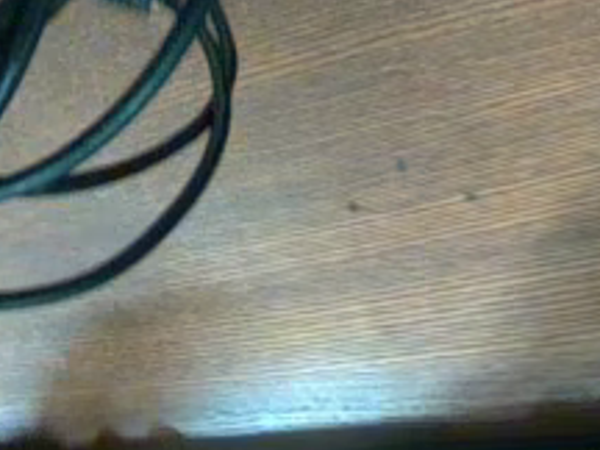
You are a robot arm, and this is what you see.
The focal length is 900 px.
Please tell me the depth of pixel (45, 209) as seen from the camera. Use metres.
About 0.446 m.
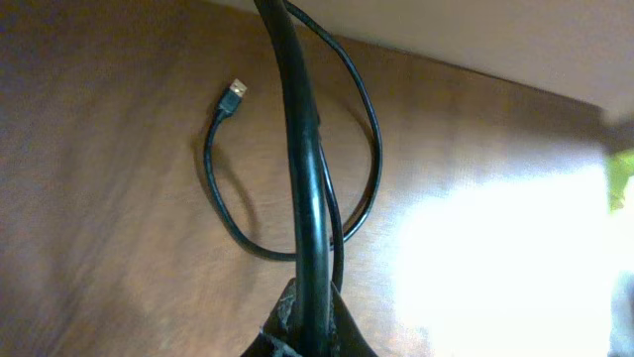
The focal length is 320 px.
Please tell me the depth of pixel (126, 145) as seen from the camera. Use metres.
About 0.257 m.
